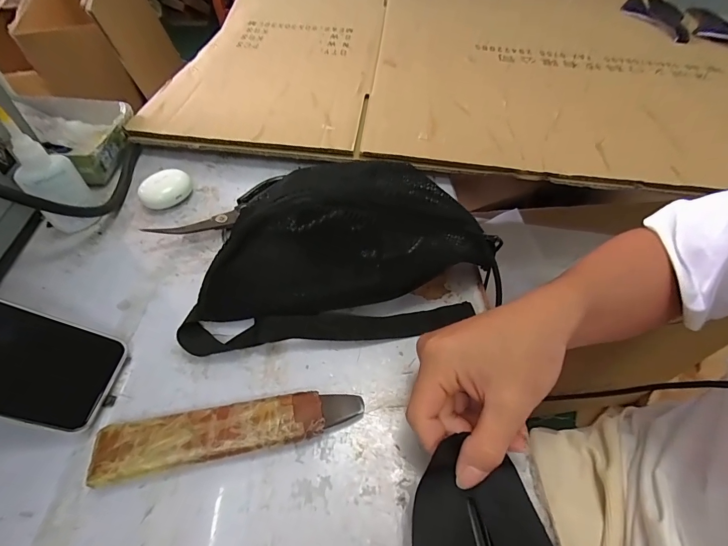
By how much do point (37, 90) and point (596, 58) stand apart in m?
1.867

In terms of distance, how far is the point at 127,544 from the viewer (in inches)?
9.51

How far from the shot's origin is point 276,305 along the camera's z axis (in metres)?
0.347

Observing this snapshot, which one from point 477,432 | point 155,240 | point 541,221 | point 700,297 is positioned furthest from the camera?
point 541,221

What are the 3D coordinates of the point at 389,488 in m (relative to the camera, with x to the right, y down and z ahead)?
(0.018, 0.154, 0.268)

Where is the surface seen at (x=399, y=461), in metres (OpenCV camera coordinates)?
(0.026, 0.140, 0.279)

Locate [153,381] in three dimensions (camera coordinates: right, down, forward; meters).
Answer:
(-0.174, 0.090, 0.311)

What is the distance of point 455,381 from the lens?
0.242 m

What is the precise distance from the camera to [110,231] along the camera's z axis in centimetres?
40.8

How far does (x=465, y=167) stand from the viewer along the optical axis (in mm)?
461

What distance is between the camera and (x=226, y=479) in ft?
0.868

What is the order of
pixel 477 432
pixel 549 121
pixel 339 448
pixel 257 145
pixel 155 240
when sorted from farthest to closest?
pixel 549 121
pixel 257 145
pixel 155 240
pixel 339 448
pixel 477 432

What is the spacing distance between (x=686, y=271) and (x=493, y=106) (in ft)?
1.123

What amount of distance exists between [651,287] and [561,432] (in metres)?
0.220

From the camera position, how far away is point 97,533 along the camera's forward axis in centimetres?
24.5

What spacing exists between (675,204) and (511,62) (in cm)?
41.3

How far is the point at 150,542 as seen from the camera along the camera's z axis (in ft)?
0.796

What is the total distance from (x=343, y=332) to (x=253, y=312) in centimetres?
8.5

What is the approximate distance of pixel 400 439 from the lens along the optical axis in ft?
0.945

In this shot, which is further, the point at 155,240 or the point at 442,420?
the point at 155,240

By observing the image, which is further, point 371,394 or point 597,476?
point 597,476

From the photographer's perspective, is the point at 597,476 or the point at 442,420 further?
the point at 597,476

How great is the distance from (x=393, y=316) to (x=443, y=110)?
34.6 cm
